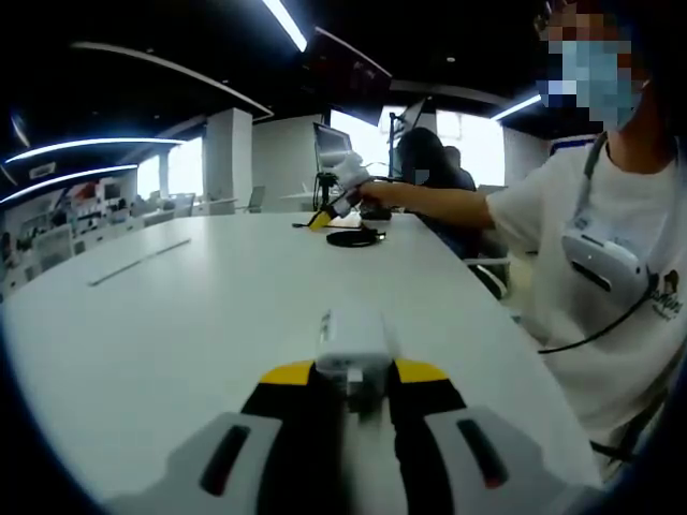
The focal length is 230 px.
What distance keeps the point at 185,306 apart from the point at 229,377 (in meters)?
0.122

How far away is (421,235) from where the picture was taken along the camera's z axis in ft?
1.539

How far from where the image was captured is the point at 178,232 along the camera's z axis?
585 mm

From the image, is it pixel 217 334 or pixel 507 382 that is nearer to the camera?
pixel 507 382

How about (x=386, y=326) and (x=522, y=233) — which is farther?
(x=522, y=233)

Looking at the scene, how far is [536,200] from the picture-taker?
0.919ft

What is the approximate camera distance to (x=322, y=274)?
27.2cm

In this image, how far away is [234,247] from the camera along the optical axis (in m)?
0.396

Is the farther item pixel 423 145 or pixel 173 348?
pixel 423 145

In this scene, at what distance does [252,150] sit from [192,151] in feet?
6.422

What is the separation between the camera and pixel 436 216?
19.53 inches

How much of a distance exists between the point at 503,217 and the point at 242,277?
0.460 metres

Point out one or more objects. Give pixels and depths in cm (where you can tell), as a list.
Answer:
- black cable coil (355, 238)
- white charger adapter (355, 341): 10.8 cm
- monitor (331, 145): 92.8 cm
- white shirt (603, 341)
- white table (193, 311): 17.7 cm

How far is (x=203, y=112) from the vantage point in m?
3.361

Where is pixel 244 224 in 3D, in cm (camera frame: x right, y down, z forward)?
(-32.2, -10.3, 64.2)

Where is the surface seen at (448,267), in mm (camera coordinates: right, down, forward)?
(134, 13, 286)

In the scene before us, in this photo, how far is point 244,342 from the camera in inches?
5.73

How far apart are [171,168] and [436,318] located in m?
7.365
